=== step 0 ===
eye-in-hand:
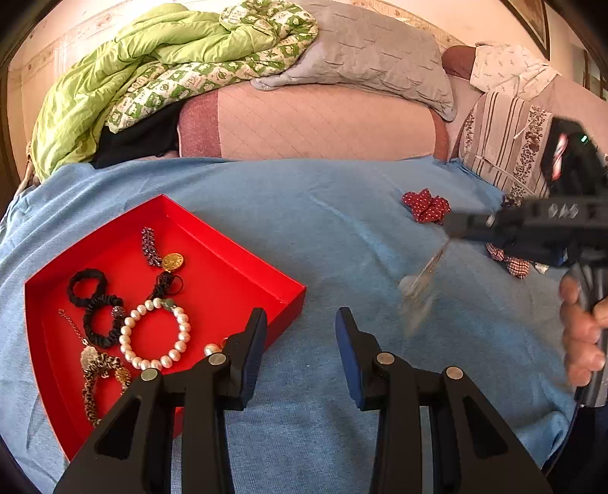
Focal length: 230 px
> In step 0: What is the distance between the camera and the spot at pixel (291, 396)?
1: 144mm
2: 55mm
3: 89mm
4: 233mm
1
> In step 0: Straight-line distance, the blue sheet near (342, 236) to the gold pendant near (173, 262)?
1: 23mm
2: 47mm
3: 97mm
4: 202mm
4
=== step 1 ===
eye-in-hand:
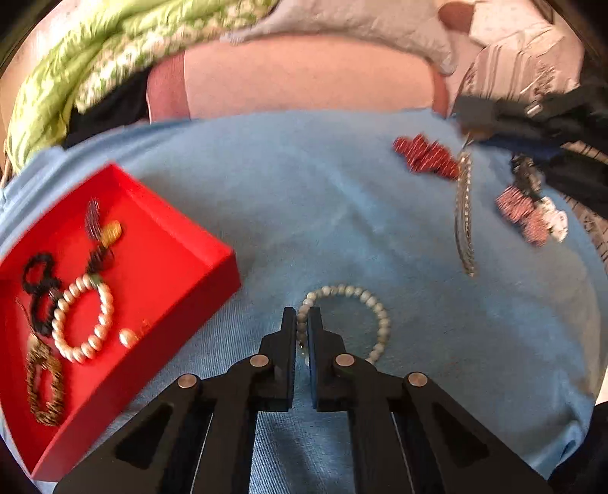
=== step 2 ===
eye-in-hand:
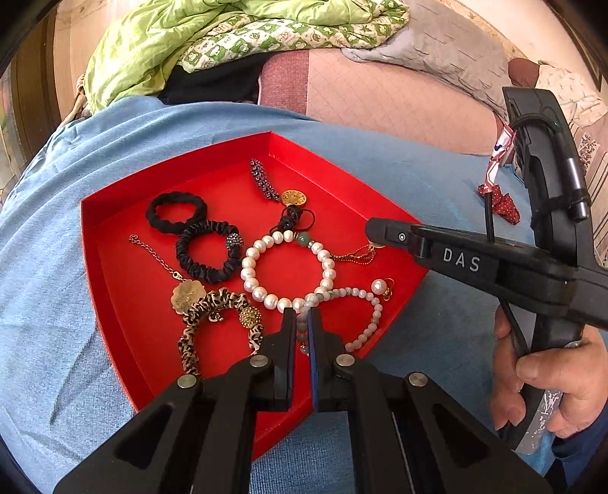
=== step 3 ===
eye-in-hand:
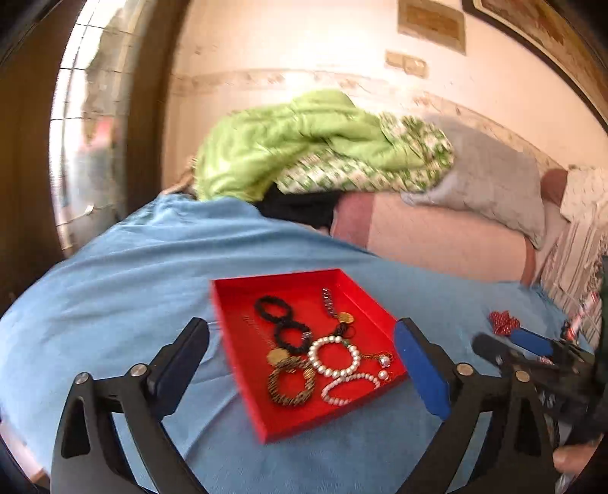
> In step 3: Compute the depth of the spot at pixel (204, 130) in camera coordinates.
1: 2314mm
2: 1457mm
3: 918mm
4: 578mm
3
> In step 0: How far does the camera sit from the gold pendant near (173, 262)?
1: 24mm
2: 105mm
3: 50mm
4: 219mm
4
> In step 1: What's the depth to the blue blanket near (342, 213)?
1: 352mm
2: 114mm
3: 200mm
3
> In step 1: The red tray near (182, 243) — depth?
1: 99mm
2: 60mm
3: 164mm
3
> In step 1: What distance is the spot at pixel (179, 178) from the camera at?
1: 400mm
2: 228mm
2
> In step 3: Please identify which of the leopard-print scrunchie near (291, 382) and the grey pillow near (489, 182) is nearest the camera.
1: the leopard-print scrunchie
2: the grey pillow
1
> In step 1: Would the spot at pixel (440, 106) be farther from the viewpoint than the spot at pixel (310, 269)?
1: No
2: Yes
2
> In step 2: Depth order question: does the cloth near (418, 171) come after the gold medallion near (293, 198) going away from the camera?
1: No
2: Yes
2
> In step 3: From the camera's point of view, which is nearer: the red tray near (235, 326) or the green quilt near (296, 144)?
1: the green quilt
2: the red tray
2
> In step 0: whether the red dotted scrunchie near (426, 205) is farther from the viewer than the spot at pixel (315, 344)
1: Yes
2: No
1
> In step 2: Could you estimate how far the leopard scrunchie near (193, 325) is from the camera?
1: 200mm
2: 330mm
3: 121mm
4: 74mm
3
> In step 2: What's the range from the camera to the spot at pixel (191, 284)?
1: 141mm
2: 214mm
1
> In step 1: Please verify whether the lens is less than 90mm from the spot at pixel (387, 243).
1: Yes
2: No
2
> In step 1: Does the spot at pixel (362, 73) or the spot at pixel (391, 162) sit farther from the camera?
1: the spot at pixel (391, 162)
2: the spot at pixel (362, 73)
2
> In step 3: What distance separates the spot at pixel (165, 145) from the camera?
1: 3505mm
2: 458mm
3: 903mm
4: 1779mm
3
